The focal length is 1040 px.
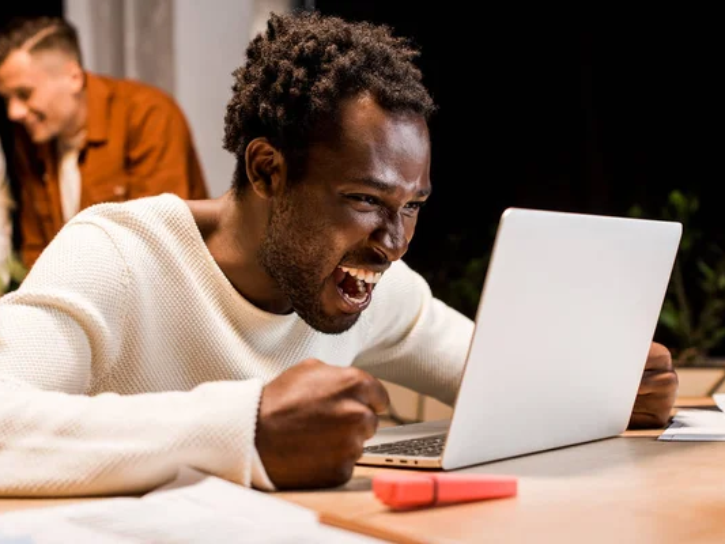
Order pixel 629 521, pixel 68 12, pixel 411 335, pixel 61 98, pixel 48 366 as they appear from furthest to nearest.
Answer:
1. pixel 68 12
2. pixel 61 98
3. pixel 411 335
4. pixel 48 366
5. pixel 629 521

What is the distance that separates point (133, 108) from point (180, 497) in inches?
87.9

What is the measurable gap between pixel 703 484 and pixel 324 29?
731mm

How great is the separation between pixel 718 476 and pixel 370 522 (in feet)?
1.35

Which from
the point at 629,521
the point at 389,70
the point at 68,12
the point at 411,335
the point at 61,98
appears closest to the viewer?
the point at 629,521

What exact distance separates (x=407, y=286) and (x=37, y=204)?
171 centimetres

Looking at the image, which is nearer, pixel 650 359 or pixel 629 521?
pixel 629 521

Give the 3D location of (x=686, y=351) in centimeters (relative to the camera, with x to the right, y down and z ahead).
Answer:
(92, 23, 297)

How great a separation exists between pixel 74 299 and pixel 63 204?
1931mm

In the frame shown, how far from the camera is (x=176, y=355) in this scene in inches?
52.9

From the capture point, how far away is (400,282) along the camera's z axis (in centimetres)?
162

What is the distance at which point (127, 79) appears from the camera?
10.9ft

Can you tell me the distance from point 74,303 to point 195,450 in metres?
0.30

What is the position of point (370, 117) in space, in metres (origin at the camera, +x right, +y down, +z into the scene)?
(0.01, -0.18, 1.24)

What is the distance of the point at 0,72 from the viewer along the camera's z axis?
2.96 meters

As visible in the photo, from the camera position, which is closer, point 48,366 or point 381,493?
point 381,493

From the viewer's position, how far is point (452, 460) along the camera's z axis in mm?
1006

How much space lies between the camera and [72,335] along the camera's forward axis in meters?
1.15

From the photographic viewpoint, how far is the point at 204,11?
331cm

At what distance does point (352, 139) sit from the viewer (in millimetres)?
1232

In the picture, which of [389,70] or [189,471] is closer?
[189,471]

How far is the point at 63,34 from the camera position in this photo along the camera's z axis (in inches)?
117

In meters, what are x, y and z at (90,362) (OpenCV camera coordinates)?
(-0.32, 0.10, 1.20)
